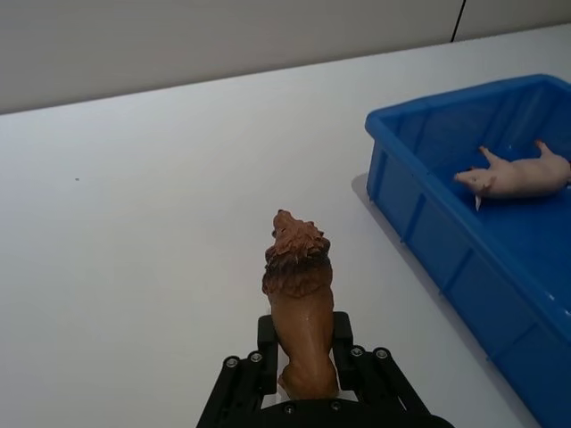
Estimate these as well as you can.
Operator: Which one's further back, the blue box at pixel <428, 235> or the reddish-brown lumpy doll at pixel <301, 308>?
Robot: The blue box.
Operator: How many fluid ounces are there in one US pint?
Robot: 16 fluid ounces
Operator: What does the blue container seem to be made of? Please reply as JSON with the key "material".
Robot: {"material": "plastic"}
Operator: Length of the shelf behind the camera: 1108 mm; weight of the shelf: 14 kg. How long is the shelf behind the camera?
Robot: The shelf behind the camera is 1108 mm long.
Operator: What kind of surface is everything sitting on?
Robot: A plain white tabletop
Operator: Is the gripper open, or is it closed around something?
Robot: The gripper is closed around a brown toy animal.
